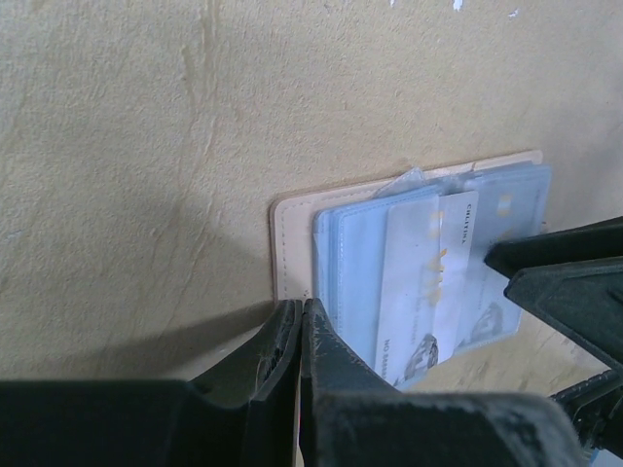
<question>Would you say the surface at (272, 26) lies more than 80 millimetres from where the camera is?</question>
<answer>Yes.</answer>
<question>Depth ordering question: the surface at (581, 341) in front of the surface at (103, 122) relative to the camera?</question>
<answer>No.</answer>
<question>From the camera's viewpoint, is the surface at (150, 324) closer in than the surface at (527, 151)?</question>
<answer>Yes.</answer>
<question>Tell me how far into the scene the surface at (410, 253) sits, measured from the camera. (Unit: mm)</question>
<answer>174 millimetres.</answer>
<question>please estimate depth for the surface at (278, 175)
(Unit: mm)</question>
<answer>135 millimetres.</answer>
<question>What's the 3D distance the surface at (278, 175) to the surface at (272, 26)? (Unit: mm)</question>
<answer>43 millimetres.</answer>
